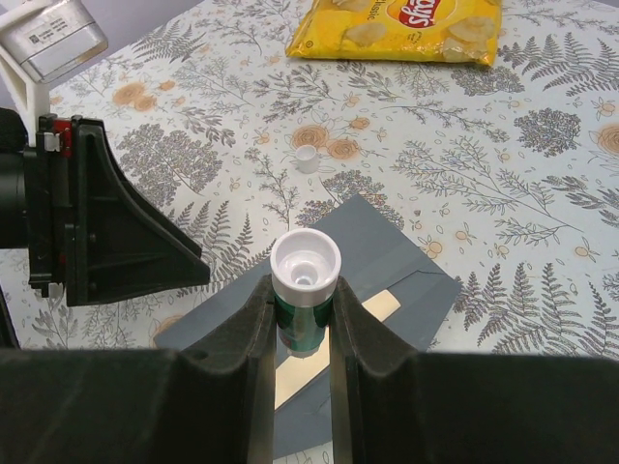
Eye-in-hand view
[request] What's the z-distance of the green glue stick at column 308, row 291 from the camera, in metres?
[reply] 0.102 meters
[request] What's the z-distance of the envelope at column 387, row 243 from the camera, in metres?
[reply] 0.323 meters
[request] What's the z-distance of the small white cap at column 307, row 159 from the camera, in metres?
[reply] 0.364 meters
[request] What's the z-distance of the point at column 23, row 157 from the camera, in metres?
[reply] 0.184 meters
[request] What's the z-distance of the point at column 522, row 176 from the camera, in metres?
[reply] 0.334 meters
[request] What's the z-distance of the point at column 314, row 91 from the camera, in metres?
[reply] 0.443 meters
